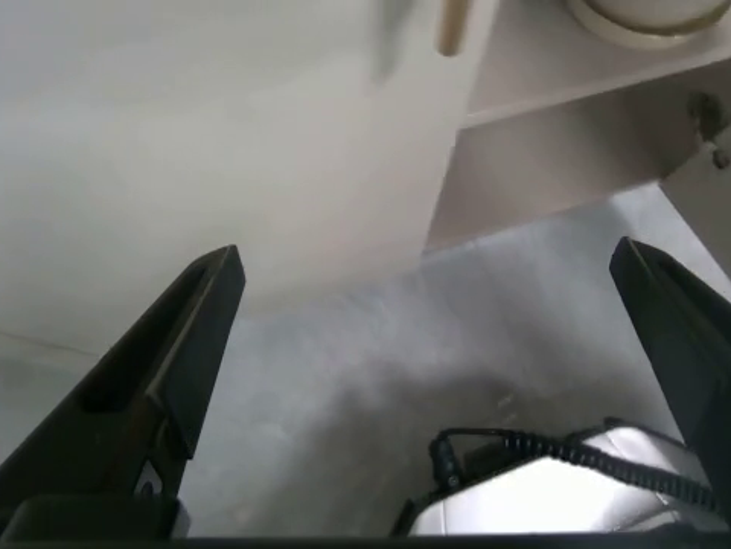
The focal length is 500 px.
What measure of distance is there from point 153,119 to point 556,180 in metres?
0.55

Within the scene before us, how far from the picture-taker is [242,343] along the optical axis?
0.71 meters

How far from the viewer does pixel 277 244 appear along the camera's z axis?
1.354 ft

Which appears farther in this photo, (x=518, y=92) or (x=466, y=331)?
(x=466, y=331)

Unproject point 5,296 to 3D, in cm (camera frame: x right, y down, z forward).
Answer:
(-23.1, 1.4, 33.2)

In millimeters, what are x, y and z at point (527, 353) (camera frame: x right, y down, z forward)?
(236, 114, 709)

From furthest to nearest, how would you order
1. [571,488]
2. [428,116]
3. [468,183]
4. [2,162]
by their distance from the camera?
[468,183], [571,488], [428,116], [2,162]

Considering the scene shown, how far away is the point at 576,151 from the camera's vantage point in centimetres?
66.0

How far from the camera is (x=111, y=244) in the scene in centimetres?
31.6

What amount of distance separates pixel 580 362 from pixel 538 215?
231 millimetres

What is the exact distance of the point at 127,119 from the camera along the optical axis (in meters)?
0.22

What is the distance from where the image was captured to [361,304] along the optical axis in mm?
727

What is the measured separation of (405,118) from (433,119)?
0.02m

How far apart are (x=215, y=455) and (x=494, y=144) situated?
0.56m

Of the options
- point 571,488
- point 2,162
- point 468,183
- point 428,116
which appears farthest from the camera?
point 468,183

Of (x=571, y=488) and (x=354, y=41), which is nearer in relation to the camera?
(x=354, y=41)

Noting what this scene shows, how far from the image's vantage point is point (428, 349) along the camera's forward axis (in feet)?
2.33

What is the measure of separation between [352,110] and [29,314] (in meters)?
0.28

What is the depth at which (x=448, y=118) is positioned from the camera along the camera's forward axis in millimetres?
325

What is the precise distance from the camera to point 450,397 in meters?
0.69

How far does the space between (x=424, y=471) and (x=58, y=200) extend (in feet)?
1.84

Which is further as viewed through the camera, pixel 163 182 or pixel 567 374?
pixel 567 374

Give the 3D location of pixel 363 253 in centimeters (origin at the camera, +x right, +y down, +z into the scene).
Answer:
(-0.1, -2.1, 51.3)
